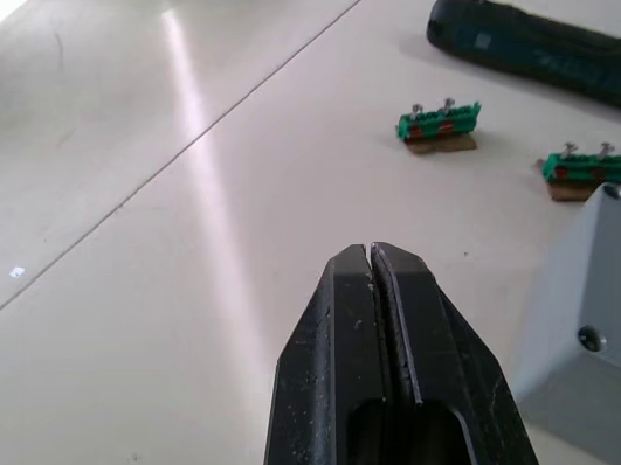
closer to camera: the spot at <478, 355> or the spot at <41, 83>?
The spot at <478, 355>.
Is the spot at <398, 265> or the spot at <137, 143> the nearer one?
The spot at <398, 265>.
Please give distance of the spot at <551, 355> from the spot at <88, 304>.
17.8 centimetres.
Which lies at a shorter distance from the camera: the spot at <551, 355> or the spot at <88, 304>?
The spot at <551, 355>.
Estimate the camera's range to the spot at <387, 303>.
7.4 centimetres.
